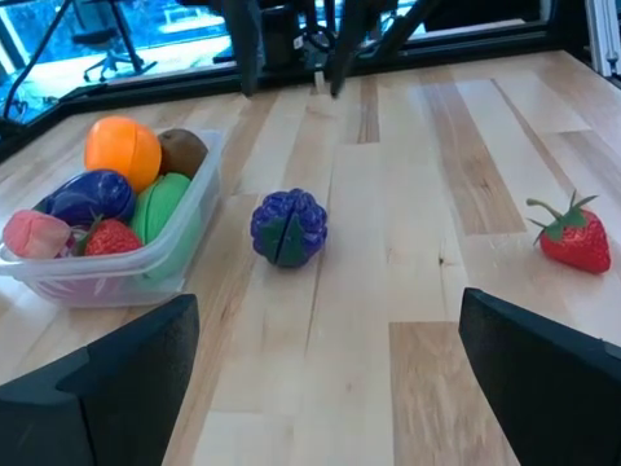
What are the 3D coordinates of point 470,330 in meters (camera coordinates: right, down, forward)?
(0.038, 0.024, 0.103)

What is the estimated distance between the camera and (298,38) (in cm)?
57.8

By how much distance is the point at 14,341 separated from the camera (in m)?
0.259

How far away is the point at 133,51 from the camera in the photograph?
407.0 centimetres

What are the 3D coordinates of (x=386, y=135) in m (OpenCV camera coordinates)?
(0.075, -0.097, 0.424)

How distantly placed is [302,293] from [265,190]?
5.40 inches

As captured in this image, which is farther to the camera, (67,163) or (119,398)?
(67,163)

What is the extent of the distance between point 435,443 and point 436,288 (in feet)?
0.305

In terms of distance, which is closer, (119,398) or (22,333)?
(119,398)

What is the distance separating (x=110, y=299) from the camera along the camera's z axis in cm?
26.3

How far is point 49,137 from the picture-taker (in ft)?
1.915

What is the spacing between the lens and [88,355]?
0.069 m

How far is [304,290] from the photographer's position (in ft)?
0.859

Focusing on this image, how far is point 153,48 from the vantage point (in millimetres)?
4103

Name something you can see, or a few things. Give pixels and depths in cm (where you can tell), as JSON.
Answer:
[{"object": "red strawberry", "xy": [571, 236], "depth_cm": 23.2}, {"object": "clear tupperware", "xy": [170, 231]}]

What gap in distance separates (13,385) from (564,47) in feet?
2.130

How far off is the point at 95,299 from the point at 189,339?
7.92 inches

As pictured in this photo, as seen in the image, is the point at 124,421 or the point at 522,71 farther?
the point at 522,71
